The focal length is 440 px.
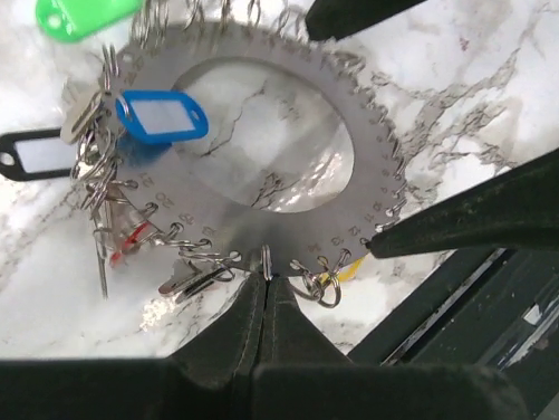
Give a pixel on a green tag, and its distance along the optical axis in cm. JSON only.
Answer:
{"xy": [88, 2], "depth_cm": 20.4}

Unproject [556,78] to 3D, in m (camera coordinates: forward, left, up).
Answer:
(0.314, -0.201, 0.095)

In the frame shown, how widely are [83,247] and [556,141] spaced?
0.325 m

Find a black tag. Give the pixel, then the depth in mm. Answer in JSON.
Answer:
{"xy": [35, 156], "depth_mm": 201}

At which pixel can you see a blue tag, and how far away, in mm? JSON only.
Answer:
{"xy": [161, 117], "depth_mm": 168}

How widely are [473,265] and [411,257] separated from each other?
0.058 m

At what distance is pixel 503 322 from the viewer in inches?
12.30

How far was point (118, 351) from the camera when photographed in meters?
0.219

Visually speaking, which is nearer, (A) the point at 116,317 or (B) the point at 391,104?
(A) the point at 116,317

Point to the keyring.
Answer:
(253, 229)

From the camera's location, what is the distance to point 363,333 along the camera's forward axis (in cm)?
26.9

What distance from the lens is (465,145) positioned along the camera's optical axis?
0.288 meters

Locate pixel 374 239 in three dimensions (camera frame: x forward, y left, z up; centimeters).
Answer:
(11.7, -2.6, -0.8)

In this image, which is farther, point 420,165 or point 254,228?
point 420,165

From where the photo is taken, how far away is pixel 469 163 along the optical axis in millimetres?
290

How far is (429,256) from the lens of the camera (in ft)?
0.931

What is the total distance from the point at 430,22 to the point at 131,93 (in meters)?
0.198

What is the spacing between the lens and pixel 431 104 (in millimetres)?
276

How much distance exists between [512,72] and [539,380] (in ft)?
0.761

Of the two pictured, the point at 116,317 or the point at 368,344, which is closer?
the point at 116,317

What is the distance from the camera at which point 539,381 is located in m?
0.327
